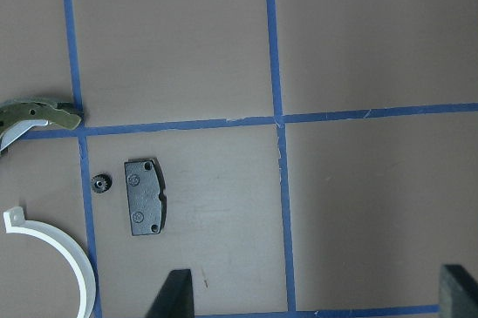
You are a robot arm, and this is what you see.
Question: Checking alignment with the small black bearing gear: does the arm go left or right?
[A] left [B] right
Answer: [A]

Question: tcp to the small black bearing gear along the approach axis, how far
[A] 53.9 cm [B] 31.6 cm
Answer: [B]

